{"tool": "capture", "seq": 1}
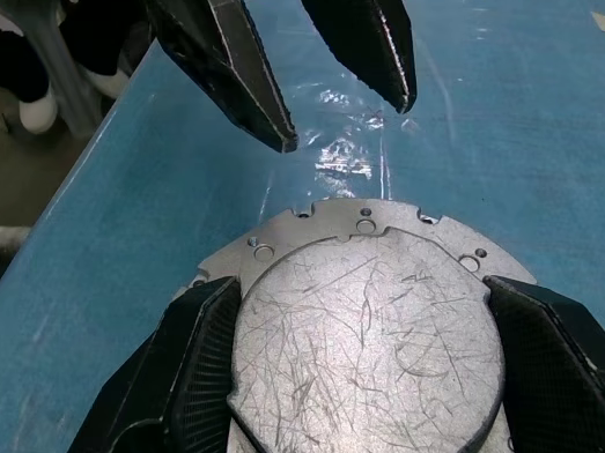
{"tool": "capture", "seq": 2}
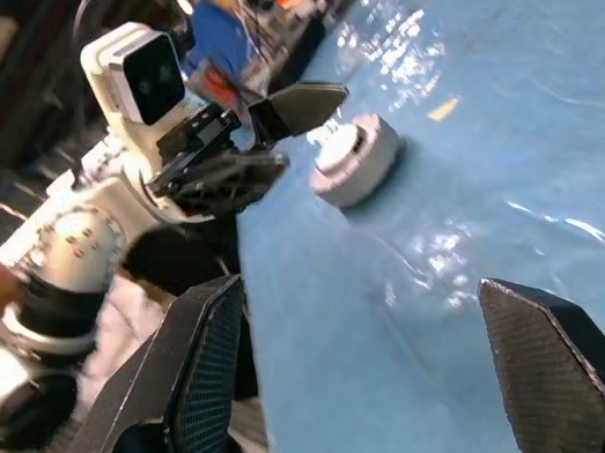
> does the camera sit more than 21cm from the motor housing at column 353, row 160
yep
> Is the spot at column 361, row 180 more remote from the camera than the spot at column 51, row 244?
yep
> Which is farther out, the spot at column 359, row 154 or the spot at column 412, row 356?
the spot at column 359, row 154
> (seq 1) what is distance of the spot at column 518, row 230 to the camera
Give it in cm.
approx. 17.0cm
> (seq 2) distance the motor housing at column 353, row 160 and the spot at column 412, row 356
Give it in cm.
approx. 19.3cm
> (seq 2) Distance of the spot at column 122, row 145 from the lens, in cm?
approx. 31.1cm
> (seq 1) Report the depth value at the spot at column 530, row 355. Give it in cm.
approx. 7.7cm
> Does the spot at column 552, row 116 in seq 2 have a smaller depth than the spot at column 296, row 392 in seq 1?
nope
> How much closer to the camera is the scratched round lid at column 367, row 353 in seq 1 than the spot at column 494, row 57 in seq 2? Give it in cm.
31.0cm
